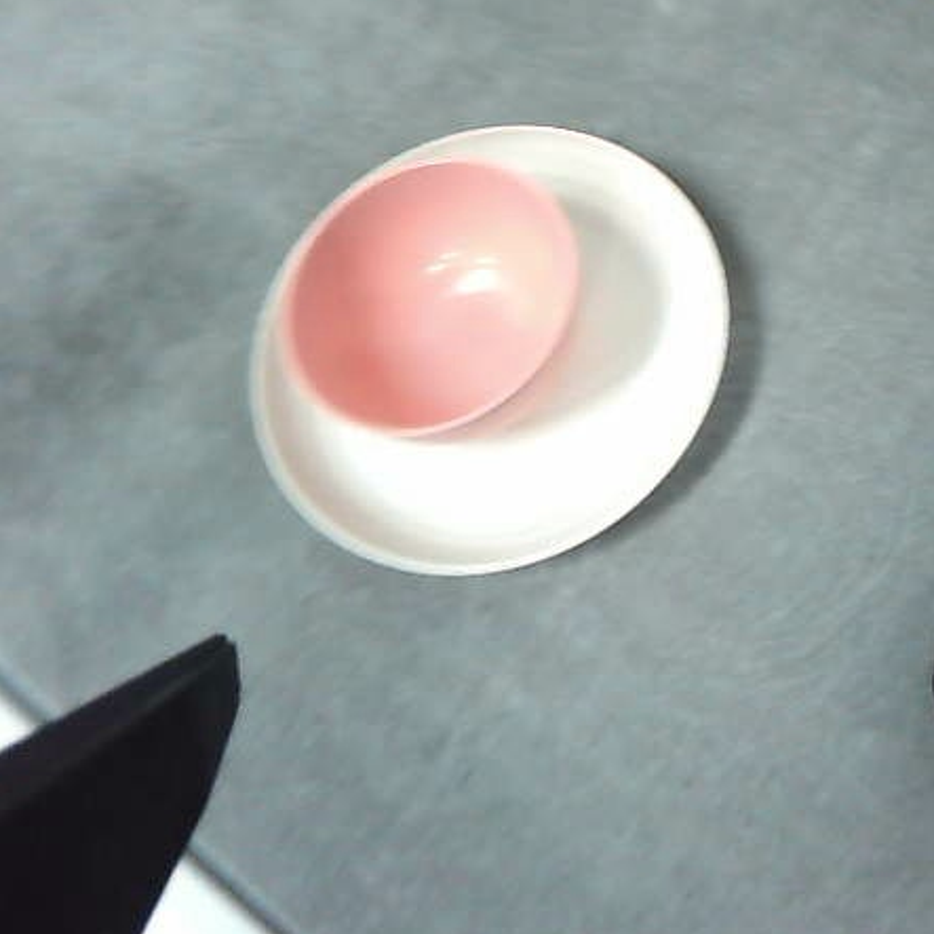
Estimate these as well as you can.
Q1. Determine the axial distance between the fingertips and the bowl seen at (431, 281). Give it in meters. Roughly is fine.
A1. 0.30

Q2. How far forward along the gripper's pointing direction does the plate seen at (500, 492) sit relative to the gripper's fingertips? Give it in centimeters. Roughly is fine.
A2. 24

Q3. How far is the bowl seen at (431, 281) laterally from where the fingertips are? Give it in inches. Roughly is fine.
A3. 3 left

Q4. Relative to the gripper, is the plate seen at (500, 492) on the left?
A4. Yes.

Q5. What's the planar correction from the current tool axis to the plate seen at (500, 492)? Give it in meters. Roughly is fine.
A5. 0.03 left, then 0.09 down

